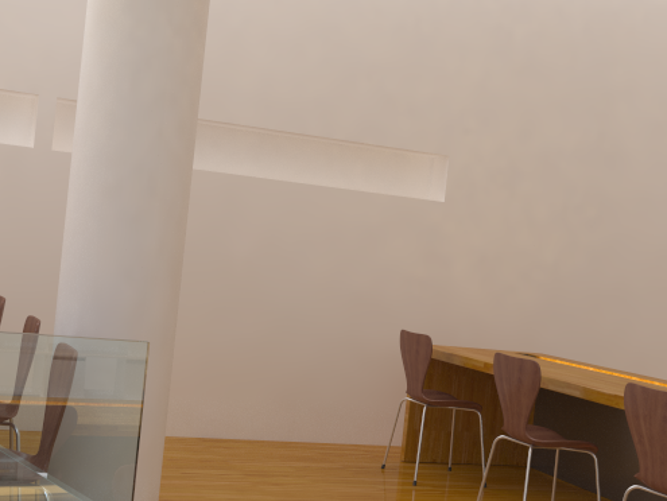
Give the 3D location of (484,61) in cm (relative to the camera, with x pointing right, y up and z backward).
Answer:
(85, 107, -673)

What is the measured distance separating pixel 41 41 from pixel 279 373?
2.06 m

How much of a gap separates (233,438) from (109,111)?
2.56m

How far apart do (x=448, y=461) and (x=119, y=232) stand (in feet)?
8.57

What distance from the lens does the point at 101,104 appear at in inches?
167

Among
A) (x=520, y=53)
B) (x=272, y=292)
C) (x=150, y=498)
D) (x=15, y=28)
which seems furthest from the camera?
(x=520, y=53)

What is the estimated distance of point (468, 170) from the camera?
6715mm

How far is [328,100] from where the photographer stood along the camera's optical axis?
6446 mm

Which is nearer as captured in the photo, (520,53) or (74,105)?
(74,105)

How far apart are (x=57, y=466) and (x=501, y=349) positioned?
464 cm

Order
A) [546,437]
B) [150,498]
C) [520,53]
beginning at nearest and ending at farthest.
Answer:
[150,498] → [546,437] → [520,53]

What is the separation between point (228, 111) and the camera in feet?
20.6

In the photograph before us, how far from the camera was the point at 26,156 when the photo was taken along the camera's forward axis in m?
5.97

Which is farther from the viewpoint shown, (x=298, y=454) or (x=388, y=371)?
(x=388, y=371)

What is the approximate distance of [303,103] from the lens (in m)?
6.40

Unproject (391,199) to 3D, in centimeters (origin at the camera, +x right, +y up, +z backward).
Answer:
(32, 28, -657)

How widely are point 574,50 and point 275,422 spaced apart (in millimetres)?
2745

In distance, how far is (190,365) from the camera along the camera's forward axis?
20.5ft

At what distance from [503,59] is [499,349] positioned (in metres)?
1.65

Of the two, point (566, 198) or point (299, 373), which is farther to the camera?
point (566, 198)

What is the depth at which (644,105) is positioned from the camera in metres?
7.07

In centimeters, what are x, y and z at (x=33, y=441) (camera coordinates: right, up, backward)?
(-59, -38, -240)

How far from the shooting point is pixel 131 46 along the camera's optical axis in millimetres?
4234
